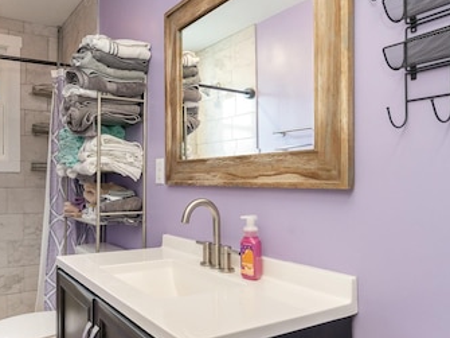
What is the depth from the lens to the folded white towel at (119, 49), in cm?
182.1
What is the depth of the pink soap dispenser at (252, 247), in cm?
116.8
